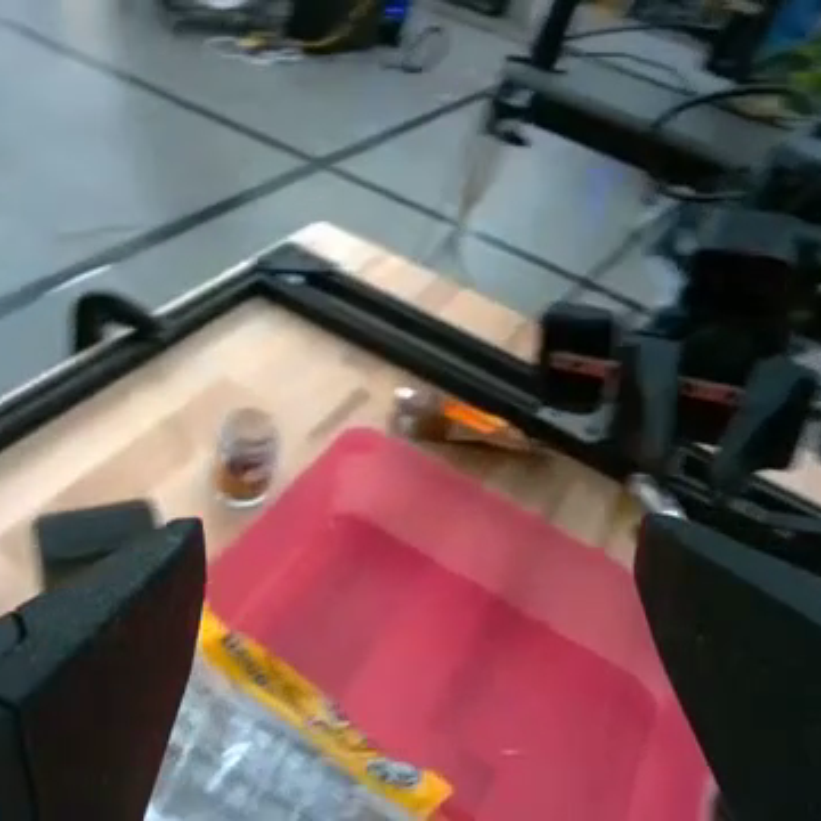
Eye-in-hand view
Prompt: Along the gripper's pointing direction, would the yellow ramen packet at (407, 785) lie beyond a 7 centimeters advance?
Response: Yes.

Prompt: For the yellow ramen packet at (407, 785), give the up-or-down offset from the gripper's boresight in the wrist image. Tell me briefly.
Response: About 16.6 centimeters down.

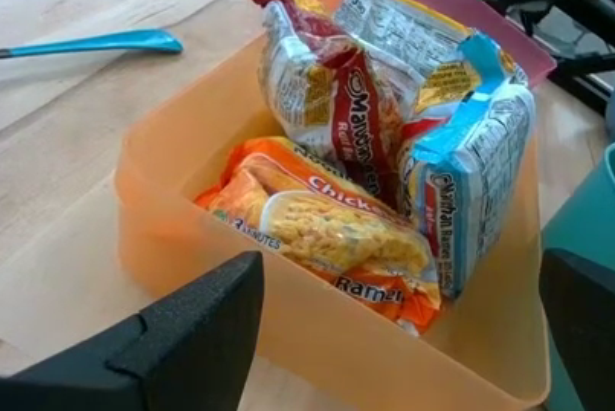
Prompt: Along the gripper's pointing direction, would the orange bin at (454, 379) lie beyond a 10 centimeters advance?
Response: No.

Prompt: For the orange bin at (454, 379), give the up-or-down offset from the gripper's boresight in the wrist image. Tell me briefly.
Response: About 7.5 centimeters down.

